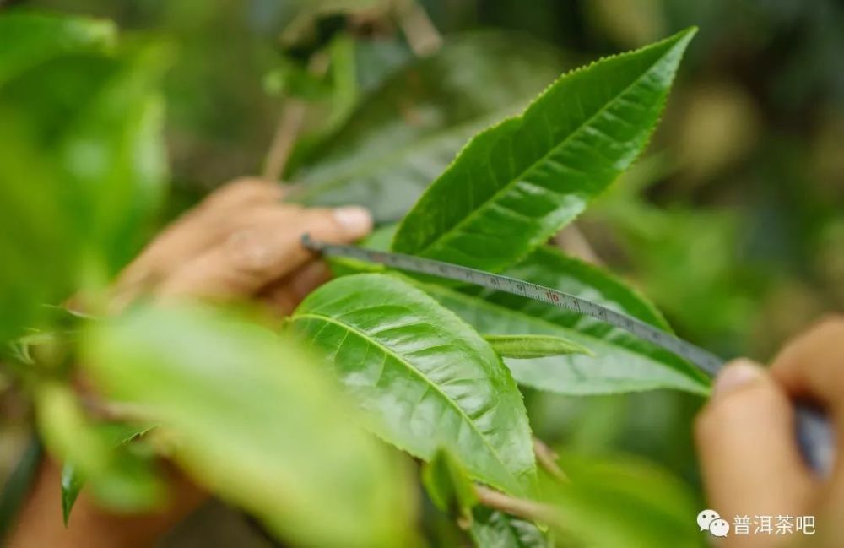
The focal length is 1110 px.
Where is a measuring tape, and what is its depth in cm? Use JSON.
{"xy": [644, 331], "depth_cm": 42.2}
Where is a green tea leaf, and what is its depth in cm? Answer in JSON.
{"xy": [542, 160], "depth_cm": 41.5}
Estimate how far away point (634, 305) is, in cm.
44.1
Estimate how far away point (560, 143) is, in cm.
41.2
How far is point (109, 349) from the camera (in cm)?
26.8
